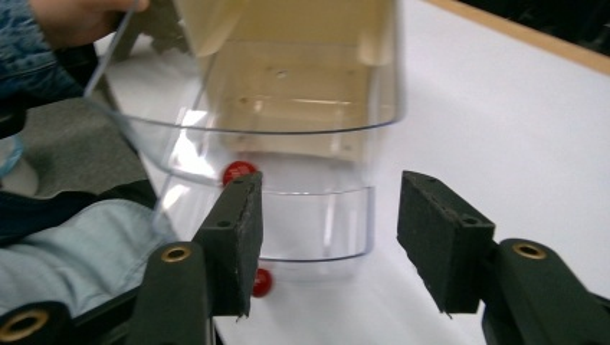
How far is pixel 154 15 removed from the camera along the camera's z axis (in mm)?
330

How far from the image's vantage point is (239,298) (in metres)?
0.073

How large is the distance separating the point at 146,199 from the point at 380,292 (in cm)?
27.8

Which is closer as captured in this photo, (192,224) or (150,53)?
(192,224)

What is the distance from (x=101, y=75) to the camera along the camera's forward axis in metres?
0.385

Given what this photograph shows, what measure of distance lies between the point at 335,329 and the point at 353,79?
26.7 centimetres

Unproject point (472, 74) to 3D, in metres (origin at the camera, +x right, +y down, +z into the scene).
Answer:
(0.206, -0.120, 0.381)

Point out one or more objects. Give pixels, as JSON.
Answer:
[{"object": "small red handle knob", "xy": [238, 173]}]

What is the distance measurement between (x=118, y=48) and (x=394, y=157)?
36.0 centimetres

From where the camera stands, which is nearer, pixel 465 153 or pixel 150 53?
pixel 465 153

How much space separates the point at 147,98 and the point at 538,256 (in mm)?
376

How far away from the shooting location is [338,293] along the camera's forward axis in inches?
8.15

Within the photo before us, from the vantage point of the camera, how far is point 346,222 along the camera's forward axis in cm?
24.3

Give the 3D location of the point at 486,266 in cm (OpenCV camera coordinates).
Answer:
(4.1, 2.1, 6.9)

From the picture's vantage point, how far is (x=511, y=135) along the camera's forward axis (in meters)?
0.307

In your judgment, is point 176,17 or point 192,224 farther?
point 176,17

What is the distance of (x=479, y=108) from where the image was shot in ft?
1.102

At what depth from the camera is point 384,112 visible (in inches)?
12.85
